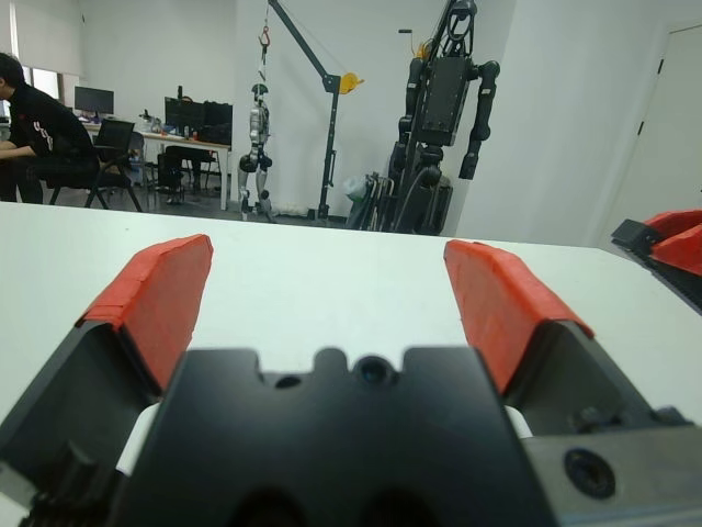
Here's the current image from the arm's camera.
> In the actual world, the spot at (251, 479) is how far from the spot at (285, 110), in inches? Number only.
130
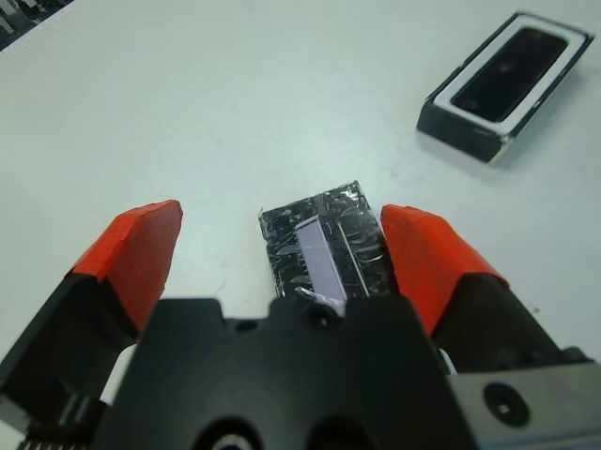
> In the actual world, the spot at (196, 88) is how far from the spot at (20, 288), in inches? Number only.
8
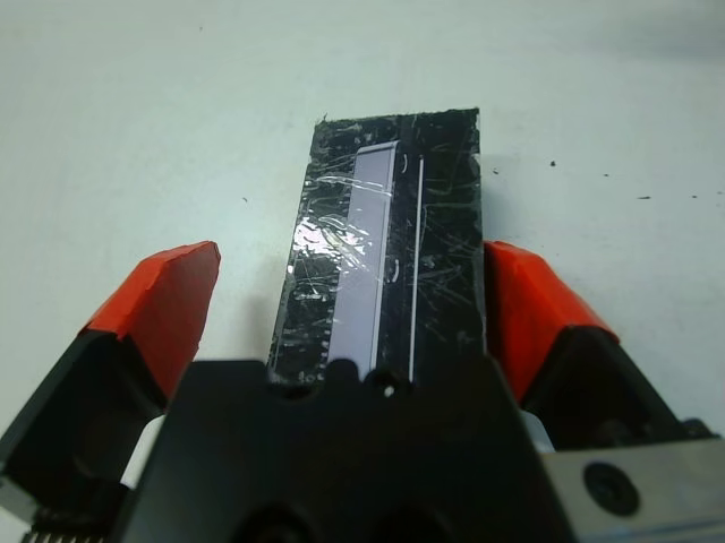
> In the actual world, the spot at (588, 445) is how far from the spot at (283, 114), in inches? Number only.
7
